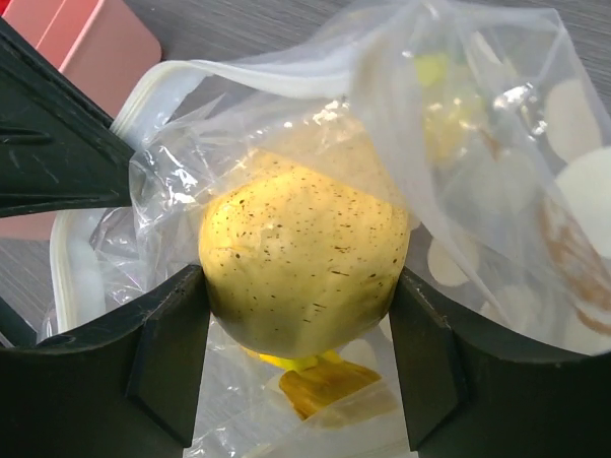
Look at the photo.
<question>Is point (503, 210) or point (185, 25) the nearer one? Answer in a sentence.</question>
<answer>Point (503, 210) is nearer.</answer>
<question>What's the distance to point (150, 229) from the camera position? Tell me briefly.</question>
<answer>Close to 0.137 m.</answer>
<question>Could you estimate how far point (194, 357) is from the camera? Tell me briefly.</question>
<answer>Maybe 0.114 m.</answer>
